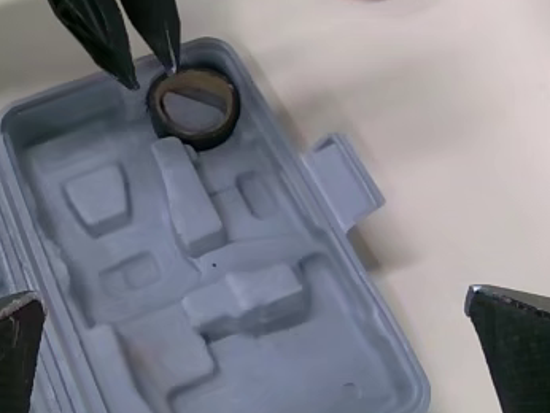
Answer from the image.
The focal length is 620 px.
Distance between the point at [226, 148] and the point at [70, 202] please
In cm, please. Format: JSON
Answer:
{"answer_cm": 7.5}
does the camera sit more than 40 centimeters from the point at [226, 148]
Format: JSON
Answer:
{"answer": false}
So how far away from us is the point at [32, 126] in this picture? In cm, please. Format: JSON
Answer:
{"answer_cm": 28.3}
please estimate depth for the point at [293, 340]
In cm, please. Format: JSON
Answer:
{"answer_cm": 25.4}
